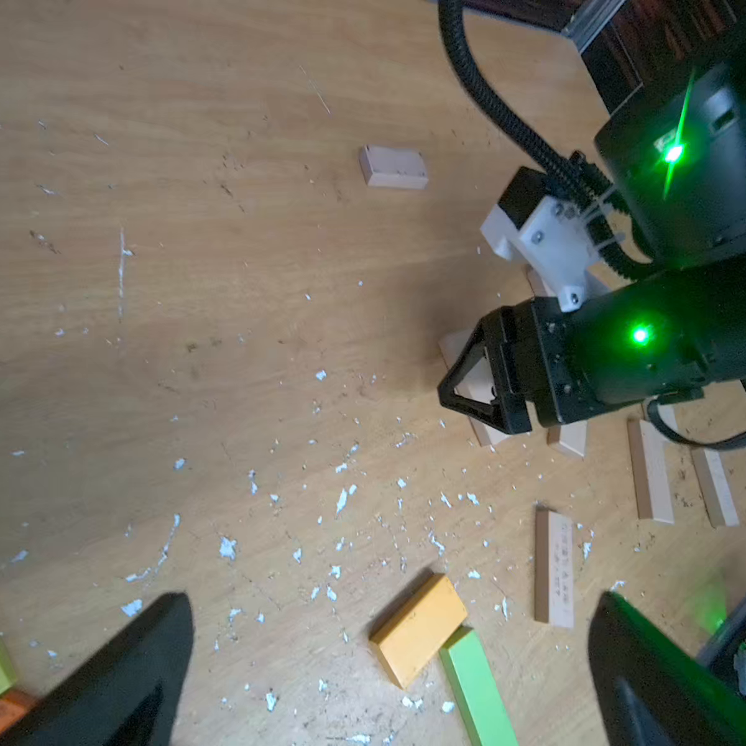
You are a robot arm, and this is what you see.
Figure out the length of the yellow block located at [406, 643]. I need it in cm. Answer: 6.1 centimetres
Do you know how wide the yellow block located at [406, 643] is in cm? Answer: 3.2 centimetres
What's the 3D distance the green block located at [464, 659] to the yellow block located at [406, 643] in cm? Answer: 4.4 centimetres
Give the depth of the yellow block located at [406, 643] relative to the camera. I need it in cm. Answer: 25.2 centimetres
